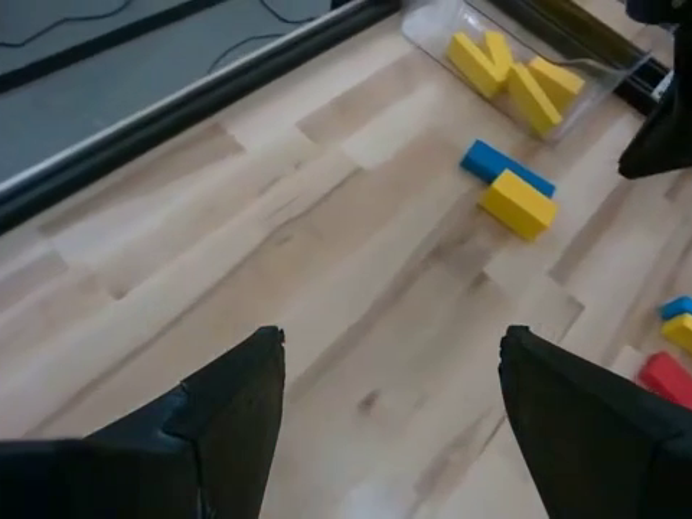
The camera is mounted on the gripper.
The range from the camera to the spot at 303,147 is 43.3 centimeters.
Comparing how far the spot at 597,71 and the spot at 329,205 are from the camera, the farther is the spot at 597,71.
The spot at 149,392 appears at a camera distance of 31.5 centimeters.
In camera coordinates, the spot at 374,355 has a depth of 35.4 centimeters.
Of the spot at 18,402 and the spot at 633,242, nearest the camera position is the spot at 18,402.
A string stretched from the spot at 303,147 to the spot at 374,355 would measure 20.2 centimeters.
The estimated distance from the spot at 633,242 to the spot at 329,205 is 30.0 centimeters.
